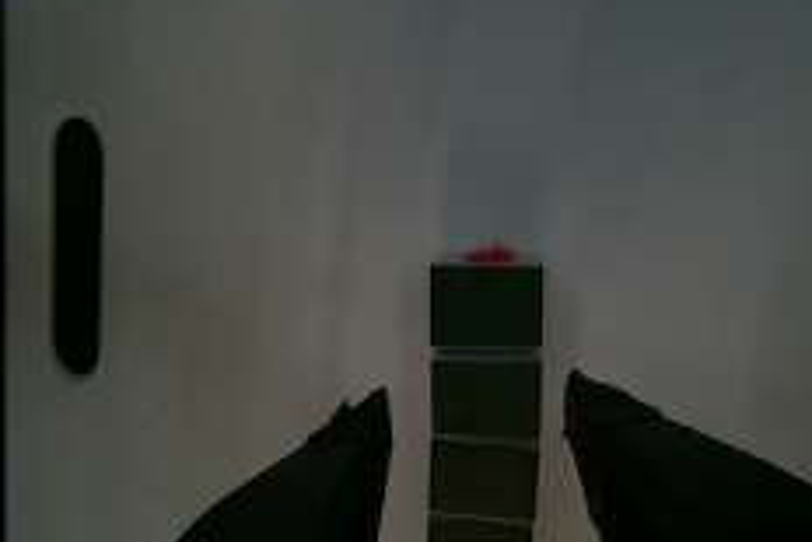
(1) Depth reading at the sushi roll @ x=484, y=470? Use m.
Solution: 0.181 metres
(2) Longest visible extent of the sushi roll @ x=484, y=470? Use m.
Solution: 0.034 metres
